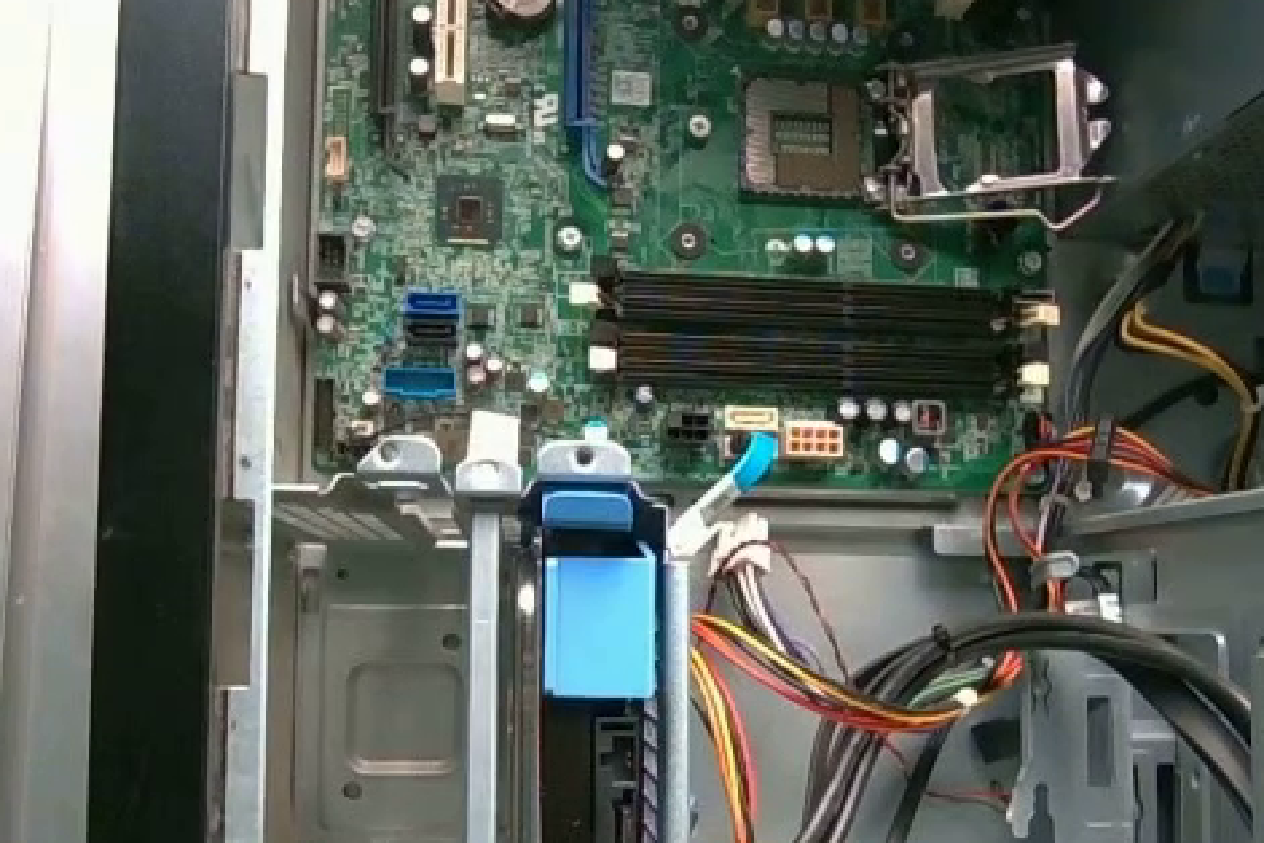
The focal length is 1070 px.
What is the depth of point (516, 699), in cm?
20.5
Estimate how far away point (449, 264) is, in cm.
33.9
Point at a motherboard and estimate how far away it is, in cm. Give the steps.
Pixel: (666, 197)
Endpoints: (321, 168), (1048, 196)
Apparent size = sqrt((1048 - 321)**2 + (196 - 168)**2) = 728 px
Real size ~ 23.5 cm
Depth = focal length * real size / apparent size = 1070 * 23.5 / 728 = 34.5 cm
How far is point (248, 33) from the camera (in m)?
0.186
